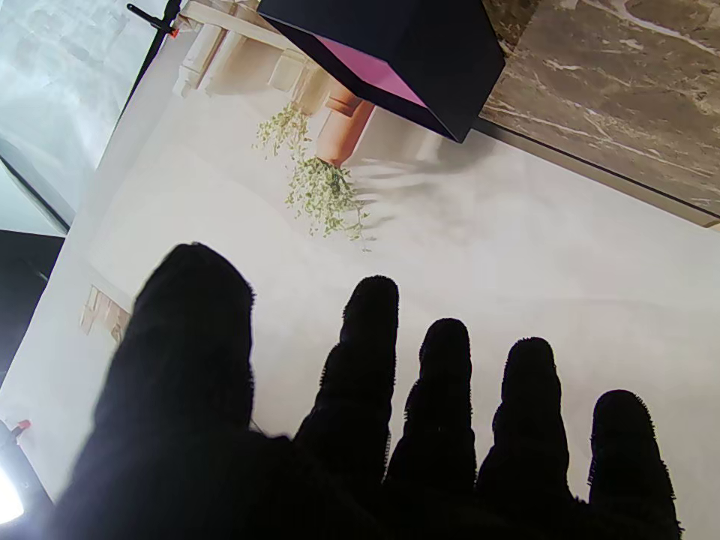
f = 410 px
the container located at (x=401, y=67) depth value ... 24.3 centimeters
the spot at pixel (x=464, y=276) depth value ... 60.4 centimeters
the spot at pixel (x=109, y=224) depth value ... 107.5 centimeters
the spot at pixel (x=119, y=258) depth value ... 102.5 centimeters
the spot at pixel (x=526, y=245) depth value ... 55.7 centimeters
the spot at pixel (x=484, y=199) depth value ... 59.3 centimeters
